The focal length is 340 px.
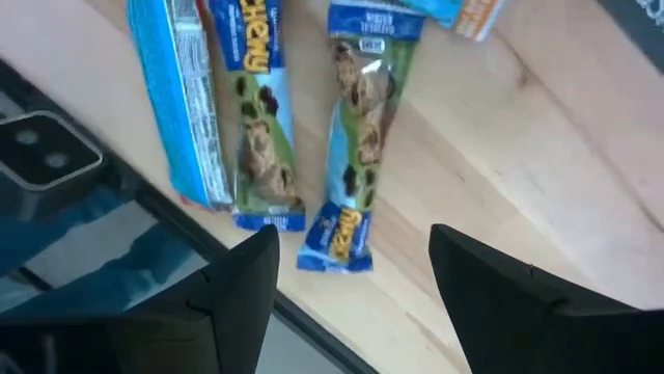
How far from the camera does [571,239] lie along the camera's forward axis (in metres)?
0.17

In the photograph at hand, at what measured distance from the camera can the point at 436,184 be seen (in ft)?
0.57

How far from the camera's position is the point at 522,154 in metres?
0.16

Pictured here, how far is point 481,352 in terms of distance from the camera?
79mm

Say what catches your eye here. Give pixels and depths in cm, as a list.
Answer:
- blue-green wrapped granola bar (357, 156): 15.0 cm

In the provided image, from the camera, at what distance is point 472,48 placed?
0.15 metres

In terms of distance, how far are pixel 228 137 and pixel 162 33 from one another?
0.06 m

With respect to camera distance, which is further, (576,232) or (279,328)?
(279,328)

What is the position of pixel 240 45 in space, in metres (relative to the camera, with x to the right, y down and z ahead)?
(-0.038, -0.060, 0.145)

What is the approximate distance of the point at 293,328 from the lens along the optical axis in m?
0.23

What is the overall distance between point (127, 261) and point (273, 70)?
0.18m

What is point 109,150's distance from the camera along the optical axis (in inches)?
7.94

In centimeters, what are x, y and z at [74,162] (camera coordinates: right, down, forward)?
(-13.7, -1.2, 17.9)

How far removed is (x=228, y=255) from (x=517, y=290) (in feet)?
0.21

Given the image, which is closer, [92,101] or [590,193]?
[590,193]

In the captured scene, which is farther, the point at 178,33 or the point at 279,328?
the point at 279,328

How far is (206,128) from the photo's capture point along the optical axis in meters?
0.17
